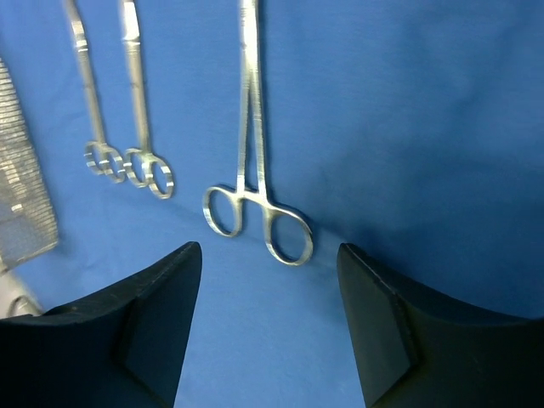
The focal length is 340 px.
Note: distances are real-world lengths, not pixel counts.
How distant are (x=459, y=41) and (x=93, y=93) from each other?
0.762 ft

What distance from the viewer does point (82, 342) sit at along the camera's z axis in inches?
2.29

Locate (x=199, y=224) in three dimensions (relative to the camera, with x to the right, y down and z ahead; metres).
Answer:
(-0.045, 0.014, 0.211)

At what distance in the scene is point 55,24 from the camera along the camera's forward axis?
23.7 cm

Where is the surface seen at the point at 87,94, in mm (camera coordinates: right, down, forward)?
(-132, -79, 241)

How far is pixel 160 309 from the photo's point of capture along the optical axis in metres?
0.097

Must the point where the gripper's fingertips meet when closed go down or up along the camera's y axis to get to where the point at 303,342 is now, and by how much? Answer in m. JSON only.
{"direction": "down", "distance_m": 0.060}

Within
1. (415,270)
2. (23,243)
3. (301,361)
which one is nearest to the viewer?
(415,270)

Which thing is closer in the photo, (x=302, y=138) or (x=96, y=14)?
(x=302, y=138)

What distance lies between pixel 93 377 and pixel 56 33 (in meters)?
0.267

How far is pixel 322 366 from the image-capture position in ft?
0.603

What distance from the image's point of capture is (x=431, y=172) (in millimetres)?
112

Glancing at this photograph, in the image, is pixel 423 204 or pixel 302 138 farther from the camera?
pixel 302 138

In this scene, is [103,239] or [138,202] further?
[103,239]

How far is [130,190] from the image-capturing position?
25.4 centimetres

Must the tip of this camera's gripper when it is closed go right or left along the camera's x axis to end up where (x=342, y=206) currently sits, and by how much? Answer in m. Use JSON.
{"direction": "right", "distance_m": 0.033}

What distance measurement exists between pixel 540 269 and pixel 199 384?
0.953ft

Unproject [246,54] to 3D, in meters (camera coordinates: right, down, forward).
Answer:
(-0.010, -0.063, 0.141)

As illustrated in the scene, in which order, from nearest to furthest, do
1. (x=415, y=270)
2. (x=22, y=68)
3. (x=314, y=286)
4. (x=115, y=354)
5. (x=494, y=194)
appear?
(x=115, y=354) → (x=494, y=194) → (x=415, y=270) → (x=314, y=286) → (x=22, y=68)

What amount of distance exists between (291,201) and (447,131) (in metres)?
0.072

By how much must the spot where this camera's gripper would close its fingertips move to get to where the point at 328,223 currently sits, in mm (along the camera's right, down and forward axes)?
(28, -10, -3)

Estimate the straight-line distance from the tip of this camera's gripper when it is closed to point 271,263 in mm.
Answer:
34

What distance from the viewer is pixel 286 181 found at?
0.154m

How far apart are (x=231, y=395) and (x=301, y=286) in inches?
6.20

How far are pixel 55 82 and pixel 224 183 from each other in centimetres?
19.8

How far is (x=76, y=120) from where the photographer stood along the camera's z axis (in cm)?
27.1

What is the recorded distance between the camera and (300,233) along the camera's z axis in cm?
15.9
